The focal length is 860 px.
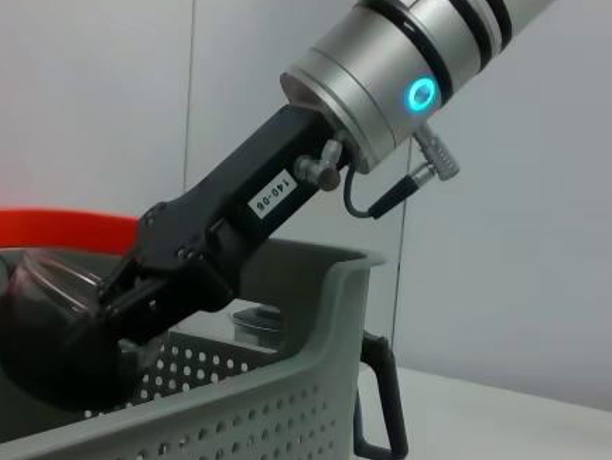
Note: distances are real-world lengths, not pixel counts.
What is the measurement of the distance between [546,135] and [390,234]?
0.675 ft

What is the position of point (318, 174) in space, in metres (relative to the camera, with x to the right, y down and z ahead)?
(0.006, -0.025, 0.388)

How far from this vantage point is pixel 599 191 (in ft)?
3.04

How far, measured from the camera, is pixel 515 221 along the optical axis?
0.96 metres

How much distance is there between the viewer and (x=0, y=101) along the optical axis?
0.52 meters

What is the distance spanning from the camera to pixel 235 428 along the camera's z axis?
0.31 meters

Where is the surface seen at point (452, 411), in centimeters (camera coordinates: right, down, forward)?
(14.2, 17.6, 83.7)

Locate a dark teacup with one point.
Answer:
[50, 326]

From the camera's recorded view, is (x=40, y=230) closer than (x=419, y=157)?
Yes

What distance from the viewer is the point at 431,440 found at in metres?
0.74

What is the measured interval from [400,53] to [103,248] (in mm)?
230

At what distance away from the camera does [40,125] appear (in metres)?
0.55

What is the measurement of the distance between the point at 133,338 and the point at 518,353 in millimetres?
666

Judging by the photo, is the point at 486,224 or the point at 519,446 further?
the point at 486,224

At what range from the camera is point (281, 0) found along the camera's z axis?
776 millimetres

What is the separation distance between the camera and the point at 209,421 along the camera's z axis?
0.963 ft

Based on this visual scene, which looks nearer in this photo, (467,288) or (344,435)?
(344,435)

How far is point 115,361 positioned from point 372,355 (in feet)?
0.87
